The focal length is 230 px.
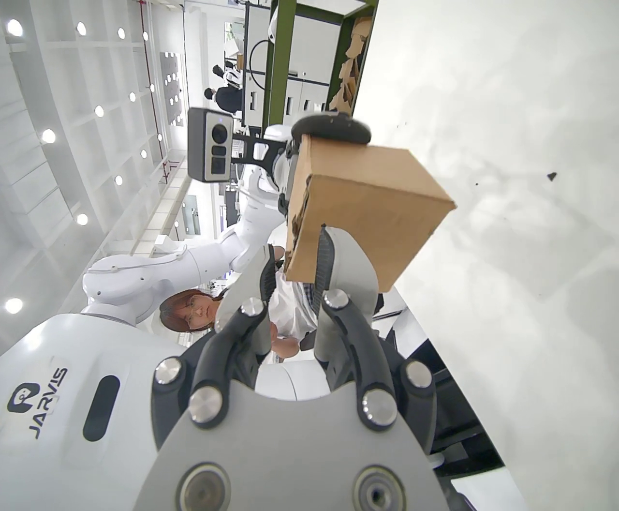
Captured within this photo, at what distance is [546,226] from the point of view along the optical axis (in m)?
0.199

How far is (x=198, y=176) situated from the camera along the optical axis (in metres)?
0.224

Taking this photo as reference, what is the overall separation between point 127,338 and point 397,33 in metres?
0.673

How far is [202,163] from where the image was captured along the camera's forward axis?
214mm

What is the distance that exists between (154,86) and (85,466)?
7.665m

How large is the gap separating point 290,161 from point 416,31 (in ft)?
1.155

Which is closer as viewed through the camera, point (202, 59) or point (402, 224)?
point (402, 224)

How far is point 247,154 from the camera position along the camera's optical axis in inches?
10.74

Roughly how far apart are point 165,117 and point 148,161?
1307mm

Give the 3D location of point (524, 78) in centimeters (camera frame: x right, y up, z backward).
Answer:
(22.8, 16.7, -20.7)

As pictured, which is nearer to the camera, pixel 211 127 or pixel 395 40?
pixel 211 127

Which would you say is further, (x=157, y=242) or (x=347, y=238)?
(x=157, y=242)

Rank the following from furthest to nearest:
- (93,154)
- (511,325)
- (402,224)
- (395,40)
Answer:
(93,154) > (395,40) > (511,325) > (402,224)

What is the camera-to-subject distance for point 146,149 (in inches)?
222.49

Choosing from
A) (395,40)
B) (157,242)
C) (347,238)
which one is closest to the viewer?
(347,238)

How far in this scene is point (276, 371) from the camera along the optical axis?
0.405 meters

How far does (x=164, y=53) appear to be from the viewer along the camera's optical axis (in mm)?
5309

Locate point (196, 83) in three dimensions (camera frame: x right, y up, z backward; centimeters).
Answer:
(-262.8, 401.9, -561.6)

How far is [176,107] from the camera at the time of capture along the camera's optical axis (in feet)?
19.600

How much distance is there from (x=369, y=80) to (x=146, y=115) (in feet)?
22.956

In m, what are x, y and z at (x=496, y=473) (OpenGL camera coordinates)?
(0.441, -0.518, -0.440)

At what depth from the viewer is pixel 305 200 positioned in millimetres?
138

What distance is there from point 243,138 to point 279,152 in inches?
1.80
